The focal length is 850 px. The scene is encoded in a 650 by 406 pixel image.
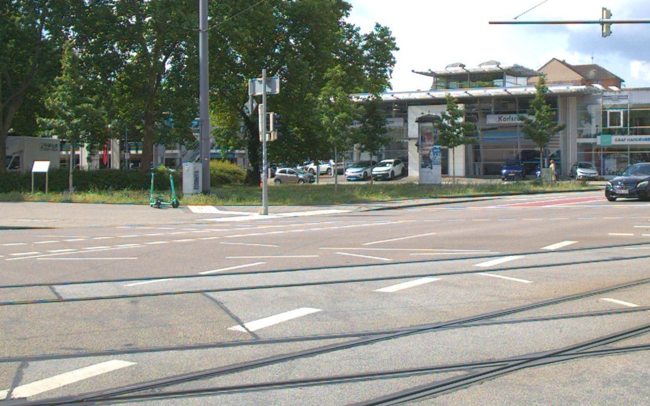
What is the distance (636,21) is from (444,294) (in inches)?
754

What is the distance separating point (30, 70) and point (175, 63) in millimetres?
13637

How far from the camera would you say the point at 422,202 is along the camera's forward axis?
33668 millimetres

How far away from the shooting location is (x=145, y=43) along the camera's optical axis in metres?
50.3

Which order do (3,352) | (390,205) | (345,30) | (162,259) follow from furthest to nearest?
(345,30), (390,205), (162,259), (3,352)

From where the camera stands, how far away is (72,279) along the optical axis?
11.8 m

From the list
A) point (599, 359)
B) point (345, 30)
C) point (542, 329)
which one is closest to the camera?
point (599, 359)

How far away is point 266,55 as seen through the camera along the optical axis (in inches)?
1963

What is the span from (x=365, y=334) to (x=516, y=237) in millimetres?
9797

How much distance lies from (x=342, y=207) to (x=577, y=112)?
159ft

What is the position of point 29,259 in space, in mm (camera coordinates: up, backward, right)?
(-865, -14052, -4829)

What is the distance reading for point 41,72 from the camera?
45121 millimetres

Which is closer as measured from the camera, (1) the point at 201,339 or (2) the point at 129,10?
(1) the point at 201,339

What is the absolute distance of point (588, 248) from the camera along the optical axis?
15.0 metres

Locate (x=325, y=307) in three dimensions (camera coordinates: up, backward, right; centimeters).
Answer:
(-104, -891, 1)

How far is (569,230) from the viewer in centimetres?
1832

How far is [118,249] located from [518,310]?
29.5 ft

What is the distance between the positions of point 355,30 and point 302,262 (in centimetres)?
4240

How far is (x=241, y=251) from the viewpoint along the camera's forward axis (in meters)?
14.9

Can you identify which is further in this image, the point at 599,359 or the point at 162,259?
the point at 162,259

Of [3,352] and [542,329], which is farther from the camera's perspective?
[542,329]

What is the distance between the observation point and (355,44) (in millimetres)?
51977

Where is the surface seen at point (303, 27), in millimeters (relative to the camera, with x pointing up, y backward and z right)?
(10023, -50533, -1265)
